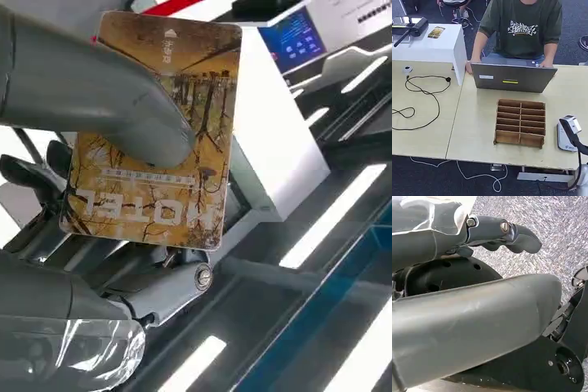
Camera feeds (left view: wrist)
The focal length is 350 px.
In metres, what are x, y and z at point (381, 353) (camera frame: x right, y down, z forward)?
(0.910, 0.773, 1.747)

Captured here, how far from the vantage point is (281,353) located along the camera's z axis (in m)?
2.08

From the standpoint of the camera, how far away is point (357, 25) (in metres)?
6.53

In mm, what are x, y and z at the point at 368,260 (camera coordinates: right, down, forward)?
(1204, 451, 2510)

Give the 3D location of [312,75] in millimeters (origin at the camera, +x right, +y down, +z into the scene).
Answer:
(2130, -2216, 6560)

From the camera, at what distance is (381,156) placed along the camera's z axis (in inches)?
154.63

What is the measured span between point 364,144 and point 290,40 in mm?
3569

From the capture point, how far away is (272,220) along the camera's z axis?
3.98 metres

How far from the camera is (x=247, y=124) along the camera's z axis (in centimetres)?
368.6

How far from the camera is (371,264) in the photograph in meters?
2.52

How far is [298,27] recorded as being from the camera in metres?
6.69

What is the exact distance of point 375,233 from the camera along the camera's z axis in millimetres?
2554

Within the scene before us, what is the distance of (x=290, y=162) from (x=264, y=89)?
831 millimetres

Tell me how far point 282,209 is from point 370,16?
4.81 m

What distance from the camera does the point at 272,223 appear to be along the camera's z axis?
3.89m

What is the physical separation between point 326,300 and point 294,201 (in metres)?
1.73
